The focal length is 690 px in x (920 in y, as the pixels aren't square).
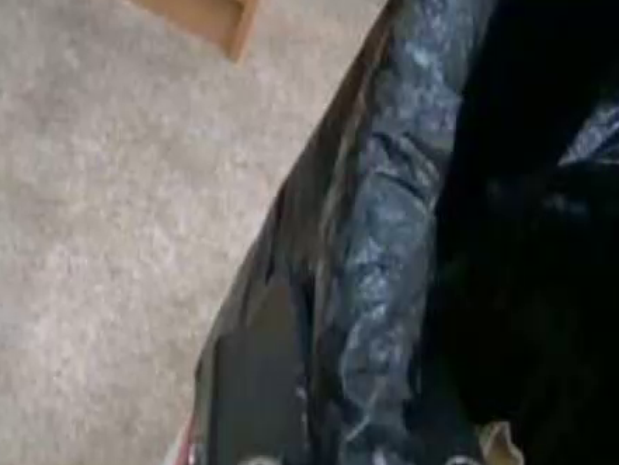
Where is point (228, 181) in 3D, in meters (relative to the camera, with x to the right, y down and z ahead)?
(-0.080, -0.036, 0.677)

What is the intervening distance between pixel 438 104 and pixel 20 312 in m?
0.440

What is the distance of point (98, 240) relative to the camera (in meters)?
0.558

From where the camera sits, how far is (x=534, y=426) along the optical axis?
24.5cm

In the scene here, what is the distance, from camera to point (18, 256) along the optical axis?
1.677 ft

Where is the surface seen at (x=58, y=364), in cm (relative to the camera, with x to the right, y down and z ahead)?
(-18.0, 7.1, 47.5)

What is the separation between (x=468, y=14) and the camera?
124 millimetres

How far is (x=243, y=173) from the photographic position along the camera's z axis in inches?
27.45

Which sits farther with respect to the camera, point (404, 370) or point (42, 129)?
point (42, 129)

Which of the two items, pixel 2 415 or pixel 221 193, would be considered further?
pixel 221 193

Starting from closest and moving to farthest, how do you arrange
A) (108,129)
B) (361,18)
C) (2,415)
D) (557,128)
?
(557,128)
(2,415)
(108,129)
(361,18)

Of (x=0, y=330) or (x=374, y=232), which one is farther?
(x=0, y=330)

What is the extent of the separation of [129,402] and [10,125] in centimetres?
22.9

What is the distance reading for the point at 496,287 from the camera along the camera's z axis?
222 millimetres

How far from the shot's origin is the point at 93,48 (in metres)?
0.698

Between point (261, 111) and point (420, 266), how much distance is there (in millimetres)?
678

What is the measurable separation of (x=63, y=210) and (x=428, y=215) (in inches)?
19.80

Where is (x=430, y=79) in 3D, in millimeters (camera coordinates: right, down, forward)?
(20, -19, 117)

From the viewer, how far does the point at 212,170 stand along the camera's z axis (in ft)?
2.221

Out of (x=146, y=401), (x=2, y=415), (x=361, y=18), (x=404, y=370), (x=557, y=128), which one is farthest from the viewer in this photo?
(x=361, y=18)

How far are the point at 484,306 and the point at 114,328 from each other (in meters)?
0.358

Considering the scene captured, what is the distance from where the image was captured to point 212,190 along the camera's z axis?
0.661 meters
